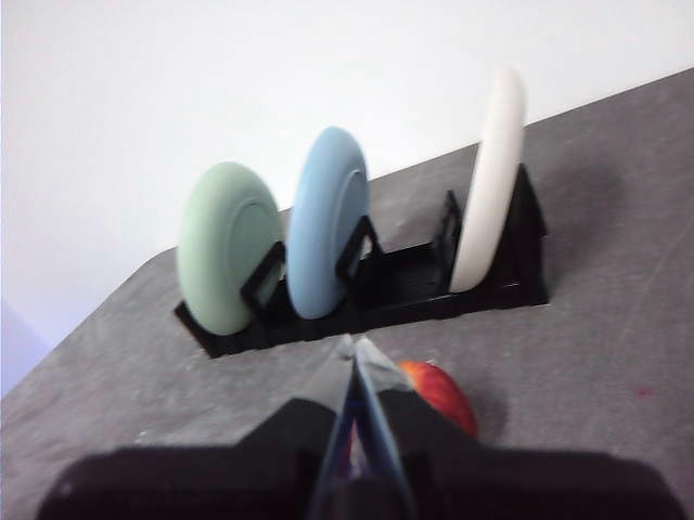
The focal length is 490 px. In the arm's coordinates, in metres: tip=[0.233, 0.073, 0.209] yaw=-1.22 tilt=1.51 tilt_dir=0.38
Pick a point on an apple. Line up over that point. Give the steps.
Apple: at (432, 384)
Going straight down, the gripper lands: below the picture
Error right in the picture ≈ -0.004 m
Error up in the picture ≈ 0.132 m
Picture right, in the arm's axes = (cos(yaw), sin(yaw)) = (cos(-1.22), sin(-1.22)) = (0.344, -0.939)
Picture up, in the arm's axes = (-sin(yaw), cos(yaw)) = (0.939, 0.344)
Move = error right × picture right + error up × picture up = -0.004 × (0.344, -0.939) + 0.132 × (0.939, 0.344) = (0.123, 0.049) m
Target = tip + move = (0.233, 0.073) + (0.123, 0.049) = (0.356, 0.122) m
Distance to move = √(0.123² + 0.049²) = 0.132 m
Lined up already (within 0.02 m)? 0.132 ≥ 0.02, so no
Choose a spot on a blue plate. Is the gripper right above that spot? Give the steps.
Blue plate: at (331, 203)
Going straight down, the gripper lands: below the picture
Error right in the picture ≈ -0.041 m
Error up in the picture ≈ 0.292 m
Picture right, in the arm's axes = (cos(yaw), sin(yaw)) = (cos(-1.22), sin(-1.22)) = (0.344, -0.939)
Picture up, in the arm's axes = (-sin(yaw), cos(yaw)) = (0.939, 0.344)
Move = error right × picture right + error up × picture up = -0.041 × (0.344, -0.939) + 0.292 × (0.939, 0.344) = (0.260, 0.139) m
Target = tip + move = (0.233, 0.073) + (0.260, 0.139) = (0.493, 0.212) m
Distance to move = √(0.260² + 0.139²) = 0.295 m
Lined up (within 0.02 m)? 0.295 ≥ 0.02, so no
